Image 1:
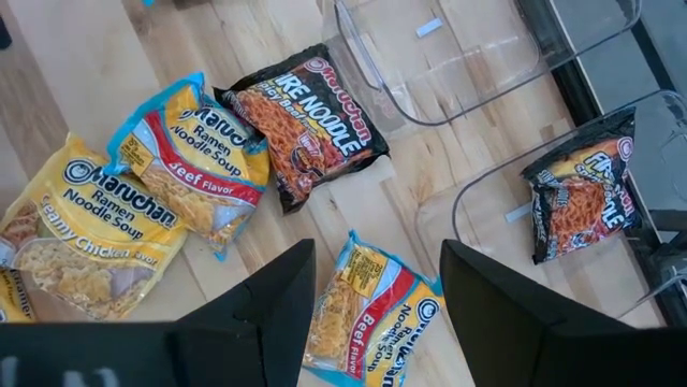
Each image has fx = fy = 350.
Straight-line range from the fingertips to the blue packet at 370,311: 20.7 centimetres.
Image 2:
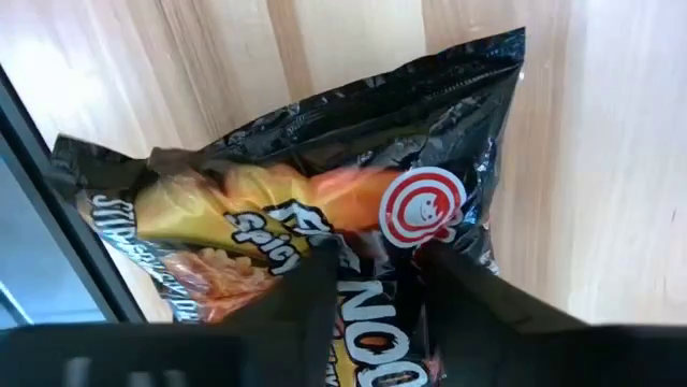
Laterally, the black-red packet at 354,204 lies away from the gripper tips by 0.9 centimetres to the left.
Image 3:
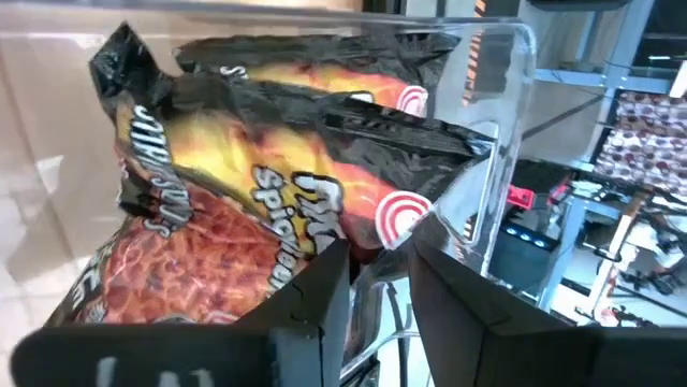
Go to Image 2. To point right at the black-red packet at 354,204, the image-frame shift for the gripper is up.
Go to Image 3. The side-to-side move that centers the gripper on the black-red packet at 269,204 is 3.5 centimetres to the left.
